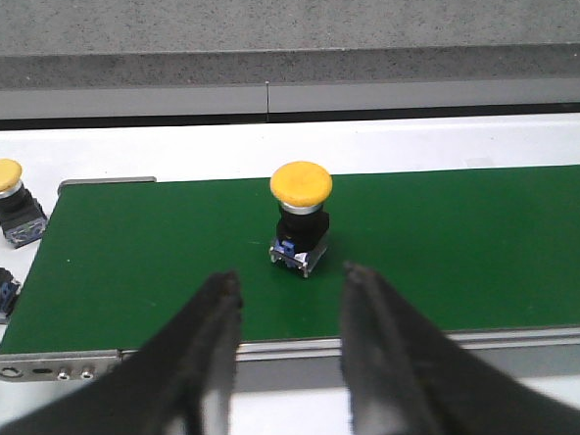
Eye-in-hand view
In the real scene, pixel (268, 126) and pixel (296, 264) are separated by 10.7 in, point to point.
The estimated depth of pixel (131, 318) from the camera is 12.3 in.
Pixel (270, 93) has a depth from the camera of 21.3 in.
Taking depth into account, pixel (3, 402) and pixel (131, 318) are 4.9 in apart.
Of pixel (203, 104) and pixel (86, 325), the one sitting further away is pixel (203, 104).
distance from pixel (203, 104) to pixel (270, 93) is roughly 3.1 in
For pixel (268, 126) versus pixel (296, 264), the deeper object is pixel (268, 126).
